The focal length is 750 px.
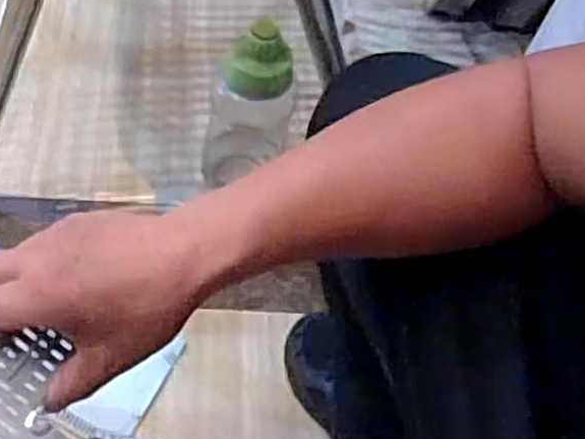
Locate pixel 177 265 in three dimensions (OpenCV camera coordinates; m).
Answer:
(-0.061, 0.024, 0.391)

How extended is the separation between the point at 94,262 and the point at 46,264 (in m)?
0.025

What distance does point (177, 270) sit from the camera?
391mm

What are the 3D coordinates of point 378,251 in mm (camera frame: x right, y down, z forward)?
(48, 18, 449)

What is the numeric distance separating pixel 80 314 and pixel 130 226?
58 mm

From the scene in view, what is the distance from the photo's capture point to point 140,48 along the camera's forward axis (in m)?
1.159

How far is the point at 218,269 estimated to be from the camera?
397mm

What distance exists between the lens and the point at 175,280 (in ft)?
1.279

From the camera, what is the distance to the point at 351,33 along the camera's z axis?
1.118m

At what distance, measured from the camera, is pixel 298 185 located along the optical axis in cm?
41.3

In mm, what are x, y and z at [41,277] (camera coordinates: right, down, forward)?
(-129, 30, 372)

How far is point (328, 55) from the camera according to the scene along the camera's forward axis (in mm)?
860

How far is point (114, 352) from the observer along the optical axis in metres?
0.393

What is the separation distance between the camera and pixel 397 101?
0.457 meters
